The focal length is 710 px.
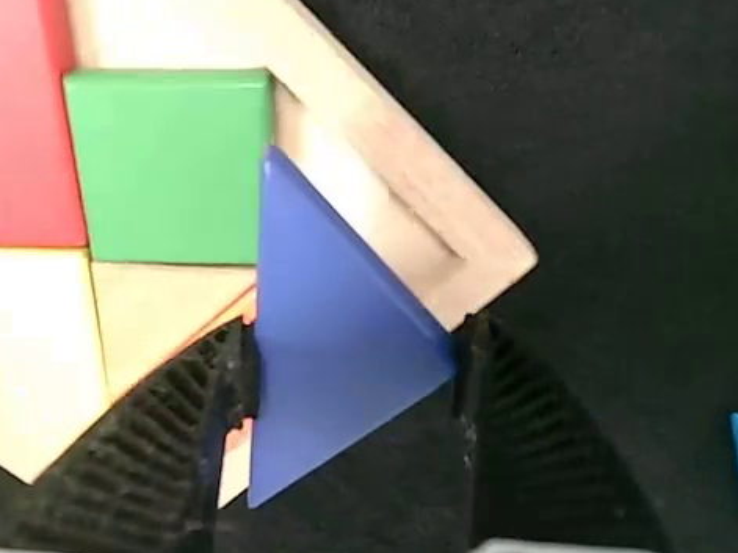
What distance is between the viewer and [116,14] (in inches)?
4.82

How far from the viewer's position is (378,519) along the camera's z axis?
18.3cm

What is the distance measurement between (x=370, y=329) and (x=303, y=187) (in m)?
0.03

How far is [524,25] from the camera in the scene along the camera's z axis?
12.8 cm

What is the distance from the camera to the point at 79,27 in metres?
0.12

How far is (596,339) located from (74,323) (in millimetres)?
113

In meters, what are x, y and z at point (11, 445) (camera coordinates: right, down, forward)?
(-0.084, 0.040, 0.165)

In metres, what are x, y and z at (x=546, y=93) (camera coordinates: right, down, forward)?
(0.033, -0.034, 0.134)

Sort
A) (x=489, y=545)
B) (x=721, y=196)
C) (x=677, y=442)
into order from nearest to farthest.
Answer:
(x=489, y=545), (x=721, y=196), (x=677, y=442)

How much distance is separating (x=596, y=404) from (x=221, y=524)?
0.10 meters

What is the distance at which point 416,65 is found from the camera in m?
0.13

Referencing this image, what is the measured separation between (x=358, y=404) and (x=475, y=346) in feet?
0.09

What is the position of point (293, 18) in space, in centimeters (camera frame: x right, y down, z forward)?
(-1.3, -4.5, 12.2)

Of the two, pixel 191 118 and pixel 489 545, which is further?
pixel 191 118

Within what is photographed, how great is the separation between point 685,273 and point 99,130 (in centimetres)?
12.0

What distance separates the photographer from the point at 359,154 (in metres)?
0.13

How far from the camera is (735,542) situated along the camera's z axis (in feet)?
0.62

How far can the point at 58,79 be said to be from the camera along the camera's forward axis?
12.3cm

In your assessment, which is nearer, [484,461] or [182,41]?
[484,461]

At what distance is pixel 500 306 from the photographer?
0.15 metres

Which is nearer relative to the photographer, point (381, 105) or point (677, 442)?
point (381, 105)

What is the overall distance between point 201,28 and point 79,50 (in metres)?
0.02

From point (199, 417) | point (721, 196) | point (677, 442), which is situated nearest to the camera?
point (199, 417)
